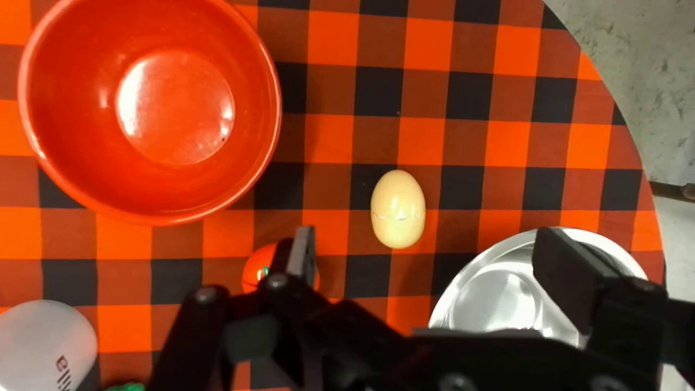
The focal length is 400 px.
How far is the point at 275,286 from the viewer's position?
0.370 ft

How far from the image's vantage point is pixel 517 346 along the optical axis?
0.094 m

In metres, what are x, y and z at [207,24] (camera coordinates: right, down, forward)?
(-0.100, -0.122, 0.281)

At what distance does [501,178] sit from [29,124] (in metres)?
0.359

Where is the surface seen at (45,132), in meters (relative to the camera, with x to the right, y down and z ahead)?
(-0.201, -0.043, 0.264)

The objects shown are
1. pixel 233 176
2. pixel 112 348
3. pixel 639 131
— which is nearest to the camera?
pixel 233 176

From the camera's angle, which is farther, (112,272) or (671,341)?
(112,272)

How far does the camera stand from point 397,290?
0.359m

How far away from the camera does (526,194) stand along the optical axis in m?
0.364

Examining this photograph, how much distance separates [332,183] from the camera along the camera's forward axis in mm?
337

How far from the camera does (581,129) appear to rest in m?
0.364

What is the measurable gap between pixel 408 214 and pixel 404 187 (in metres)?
0.022

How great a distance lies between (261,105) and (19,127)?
0.186 meters

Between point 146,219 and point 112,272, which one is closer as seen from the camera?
point 146,219

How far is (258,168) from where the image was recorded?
0.279 meters

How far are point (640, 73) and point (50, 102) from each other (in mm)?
1372

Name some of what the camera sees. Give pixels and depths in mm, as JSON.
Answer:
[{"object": "red bowl", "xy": [176, 109], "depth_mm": 312}]

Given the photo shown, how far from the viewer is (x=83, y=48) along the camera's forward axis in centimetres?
28.0
